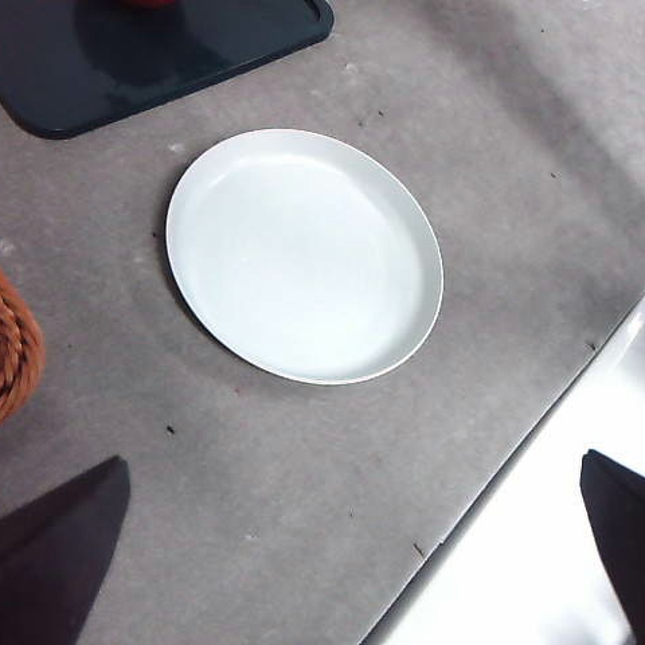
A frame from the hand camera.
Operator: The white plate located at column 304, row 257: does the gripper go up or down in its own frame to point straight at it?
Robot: down
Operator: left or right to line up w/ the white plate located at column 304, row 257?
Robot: left
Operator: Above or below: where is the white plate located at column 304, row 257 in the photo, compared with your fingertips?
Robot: above
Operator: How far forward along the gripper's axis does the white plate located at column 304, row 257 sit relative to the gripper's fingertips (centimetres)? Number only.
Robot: 29.4
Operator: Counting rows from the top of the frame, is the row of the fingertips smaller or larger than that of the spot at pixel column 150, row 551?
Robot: smaller
